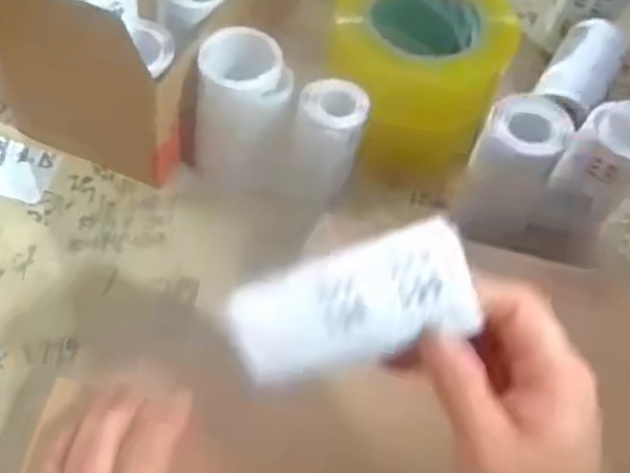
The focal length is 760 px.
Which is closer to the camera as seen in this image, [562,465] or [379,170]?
[562,465]

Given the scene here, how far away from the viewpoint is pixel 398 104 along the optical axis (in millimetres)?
570

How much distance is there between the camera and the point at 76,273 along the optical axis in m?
0.510

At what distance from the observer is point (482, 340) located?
1.093 ft

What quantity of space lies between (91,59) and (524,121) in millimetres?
273

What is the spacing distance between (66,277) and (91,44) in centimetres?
15.8

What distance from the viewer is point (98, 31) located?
0.462m

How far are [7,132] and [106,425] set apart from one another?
291 mm

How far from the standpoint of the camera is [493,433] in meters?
0.321

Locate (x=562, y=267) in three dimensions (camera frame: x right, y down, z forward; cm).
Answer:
(15.8, 2.2, 55.6)

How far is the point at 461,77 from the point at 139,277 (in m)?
0.262

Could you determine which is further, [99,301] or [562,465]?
[99,301]

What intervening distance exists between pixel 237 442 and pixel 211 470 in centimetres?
2.0

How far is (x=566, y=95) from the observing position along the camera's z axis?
608 millimetres

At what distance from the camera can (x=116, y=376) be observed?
0.437 m

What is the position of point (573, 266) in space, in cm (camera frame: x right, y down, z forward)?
(16.5, 2.1, 55.5)

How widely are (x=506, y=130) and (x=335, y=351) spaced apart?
24.1cm

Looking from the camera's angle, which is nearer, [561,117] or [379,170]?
[561,117]

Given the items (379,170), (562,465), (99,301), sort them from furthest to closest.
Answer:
(379,170), (99,301), (562,465)

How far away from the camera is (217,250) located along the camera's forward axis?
1.777 feet

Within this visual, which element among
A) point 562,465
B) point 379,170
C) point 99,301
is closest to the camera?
point 562,465

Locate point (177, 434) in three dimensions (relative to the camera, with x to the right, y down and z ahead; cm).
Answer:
(-7.2, 10.3, 38.6)

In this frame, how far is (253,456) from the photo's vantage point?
1.326 feet
